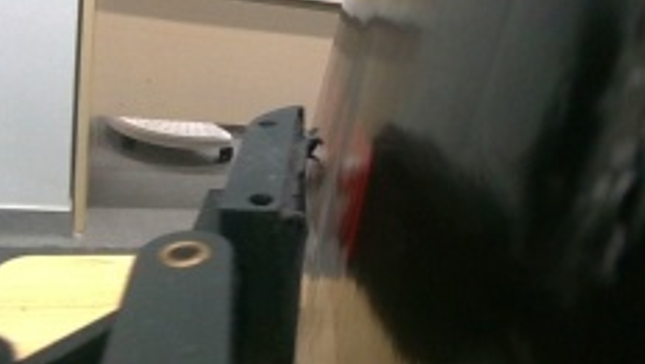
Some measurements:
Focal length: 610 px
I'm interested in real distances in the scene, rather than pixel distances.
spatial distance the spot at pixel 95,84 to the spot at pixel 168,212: 45 cm
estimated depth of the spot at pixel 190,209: 175 cm
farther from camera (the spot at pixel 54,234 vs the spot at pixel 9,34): The spot at pixel 54,234
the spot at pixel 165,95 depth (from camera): 148 cm
